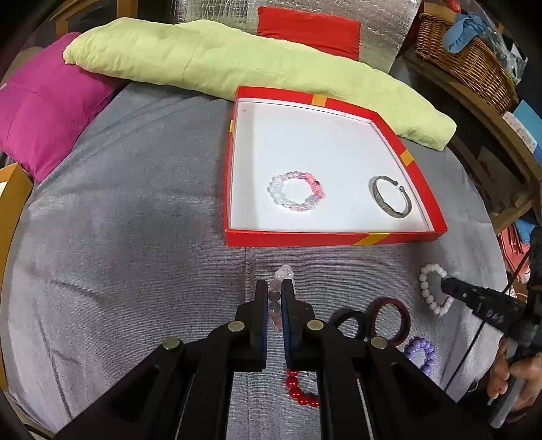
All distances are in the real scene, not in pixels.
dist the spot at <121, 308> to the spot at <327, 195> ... 22.6 cm
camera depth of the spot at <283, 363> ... 13.2 cm
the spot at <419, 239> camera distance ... 20.3 cm
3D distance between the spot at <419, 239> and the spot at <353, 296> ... 12.2 cm
